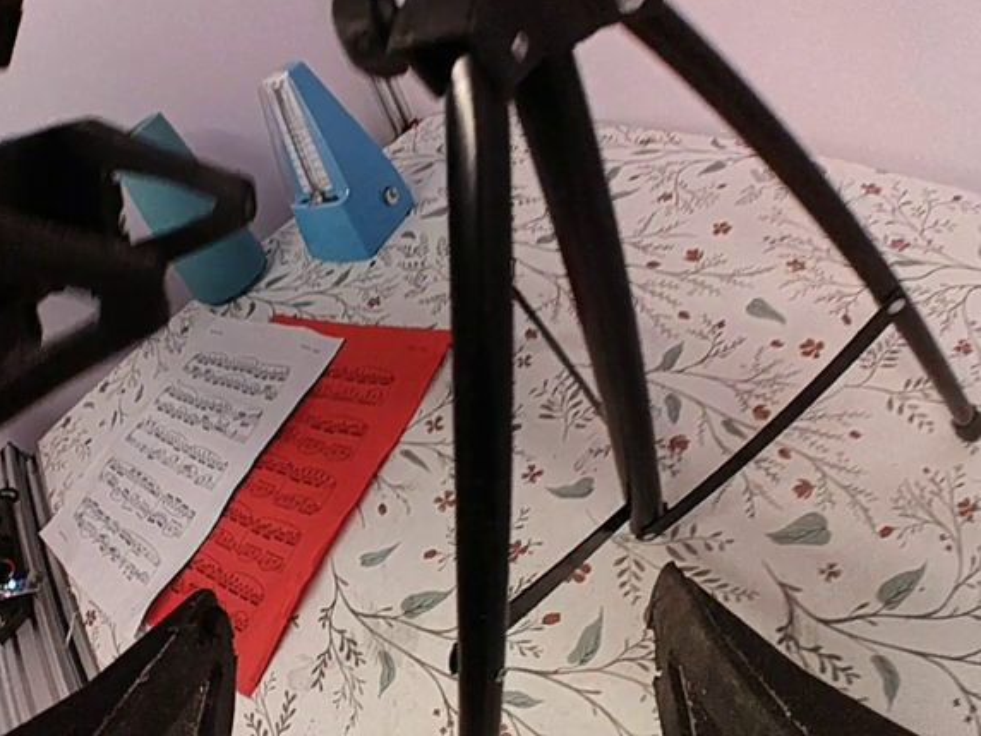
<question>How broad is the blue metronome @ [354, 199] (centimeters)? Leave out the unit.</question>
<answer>9.5</answer>
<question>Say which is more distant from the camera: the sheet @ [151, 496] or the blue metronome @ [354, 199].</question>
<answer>blue metronome</answer>
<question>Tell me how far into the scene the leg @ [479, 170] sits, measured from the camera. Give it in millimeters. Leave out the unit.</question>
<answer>108</answer>
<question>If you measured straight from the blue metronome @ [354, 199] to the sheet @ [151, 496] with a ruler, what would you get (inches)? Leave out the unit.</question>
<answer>13.1</answer>
